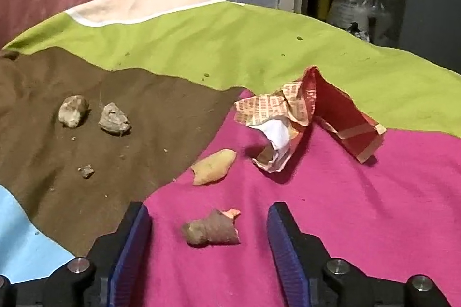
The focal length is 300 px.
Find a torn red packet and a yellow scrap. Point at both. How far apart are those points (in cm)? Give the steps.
Torn red packet: at (309, 115), depth ~ 13.8 cm
Yellow scrap: at (214, 167), depth ~ 14.2 cm
Offset across the image ~ 5.2 cm
Depth offset = 14.2 - 13.8 = 0.4 cm
Distance = sqrt(offset across the image**2 + depth offset**2) = sqrt(5.2**2 + 0.4**2) = 5.2 cm
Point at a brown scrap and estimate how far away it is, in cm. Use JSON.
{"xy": [209, 230], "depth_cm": 11.2}
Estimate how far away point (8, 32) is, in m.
0.309
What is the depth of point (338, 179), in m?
0.130
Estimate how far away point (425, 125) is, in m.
0.144
